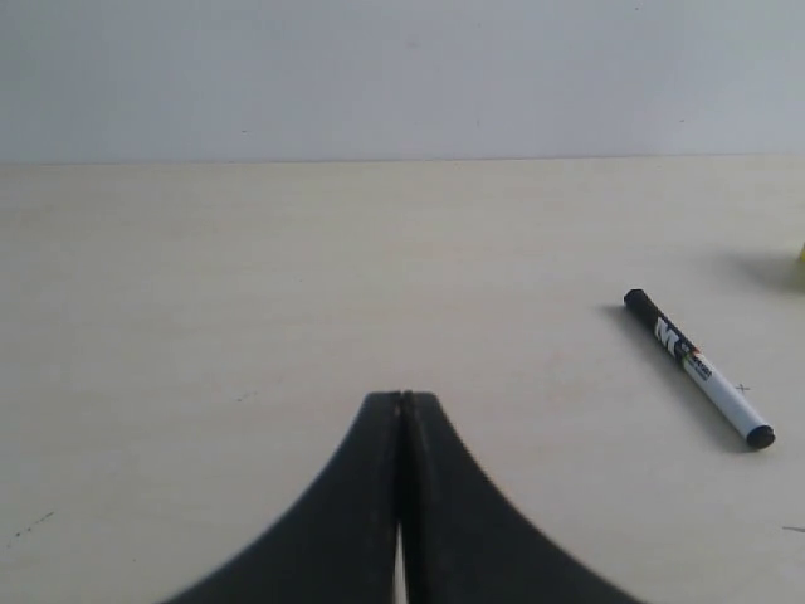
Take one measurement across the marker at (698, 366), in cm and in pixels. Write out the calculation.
Real size: about 14.5 cm
Opposite edges: (632, 290), (768, 445)
Apparent size = sqrt((768 - 632)^2 + (445 - 290)^2) = 206 px
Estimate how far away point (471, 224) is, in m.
0.570
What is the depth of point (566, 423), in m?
0.368
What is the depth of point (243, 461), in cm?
33.4
